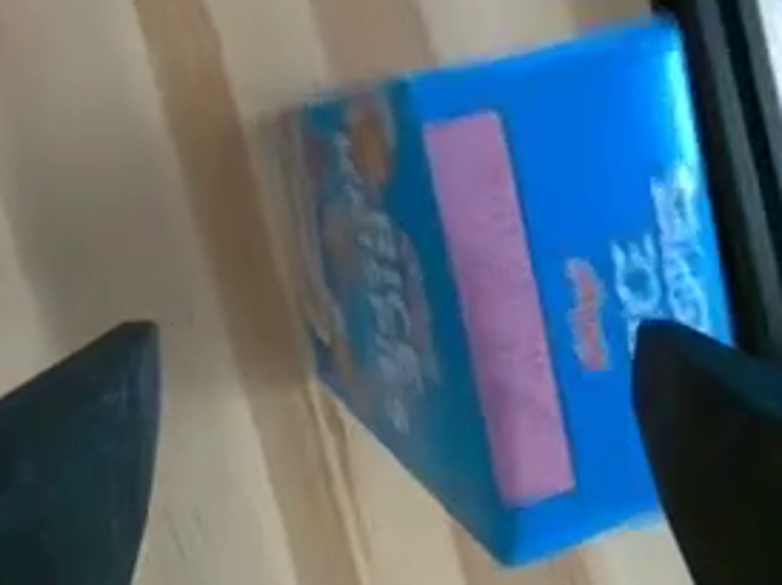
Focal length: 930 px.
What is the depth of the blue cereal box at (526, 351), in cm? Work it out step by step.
True size ~ 6.8 cm
Endpoints: (469, 67), (565, 545)
Apparent size = sqrt((565 - 469)**2 + (545 - 67)**2) = 488 px
Depth = focal length * true size / apparent size = 930 * 6.8 / 488 = 13.0 cm
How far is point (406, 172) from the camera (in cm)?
13.5
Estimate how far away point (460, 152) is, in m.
0.126
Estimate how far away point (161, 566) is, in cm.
23.7
